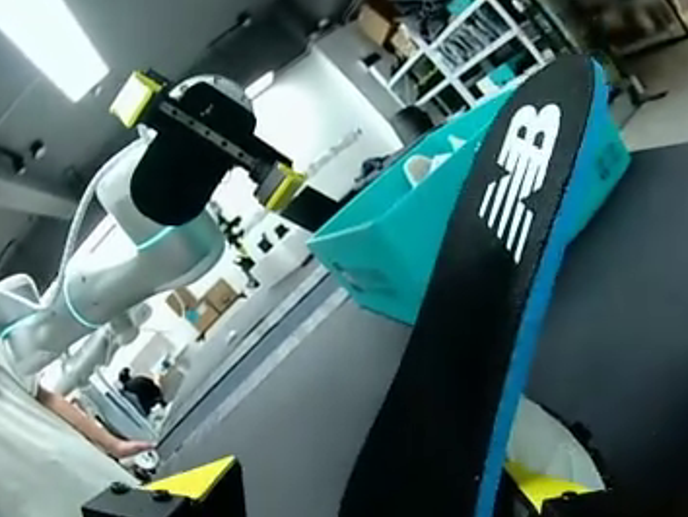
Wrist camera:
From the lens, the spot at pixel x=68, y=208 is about 399 cm away.
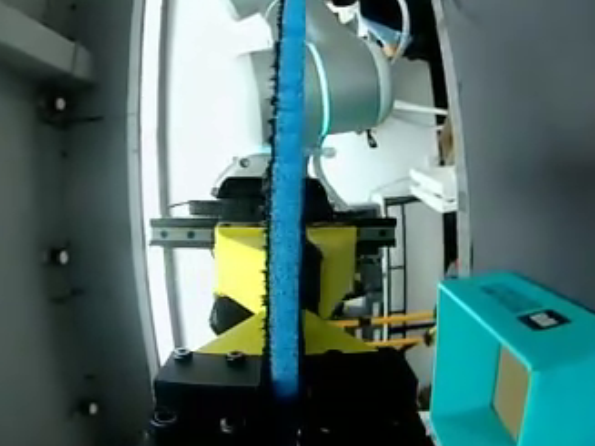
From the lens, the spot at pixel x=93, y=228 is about 295 cm away.
